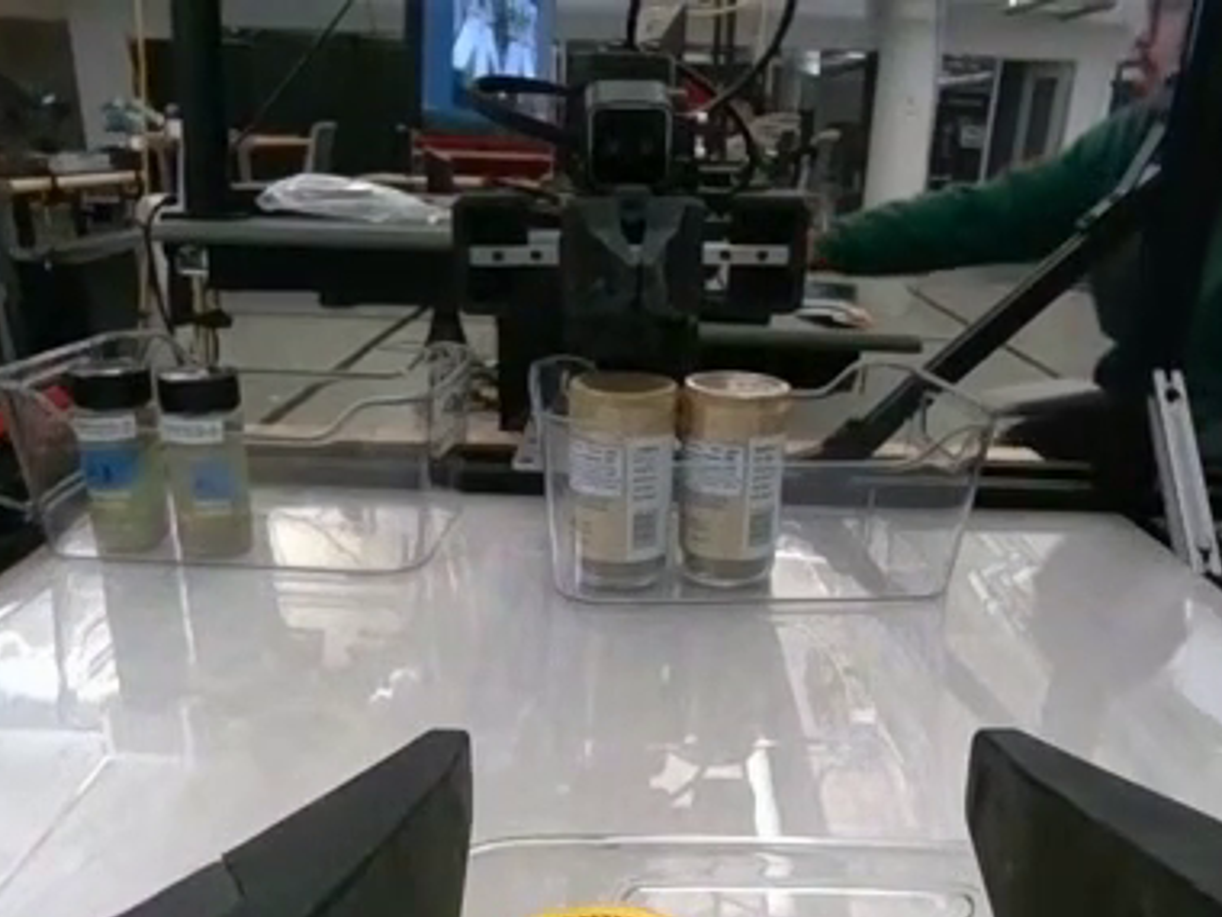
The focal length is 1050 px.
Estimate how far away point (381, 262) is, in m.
1.054
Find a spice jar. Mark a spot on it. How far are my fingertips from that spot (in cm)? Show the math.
Where the fingertips would meet: pixel (726, 772), depth ≈ 11.0 cm
Spice jar: pixel (110, 384), depth ≈ 60.0 cm
Ahead = object depth - fingertip depth = 60.0 - 11.0 = 49.0 cm
Right of the fingertips ≈ -31.0 cm
Down from the fingertips ≈ -13.8 cm
Distance = sqrt(ahead^2 + right^2 + down^2) = sqrt(49.0^2 + (-31.0)^2 + (-13.8)^2) = 59.6 cm
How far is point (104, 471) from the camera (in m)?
0.603
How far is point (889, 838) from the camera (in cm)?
40.1
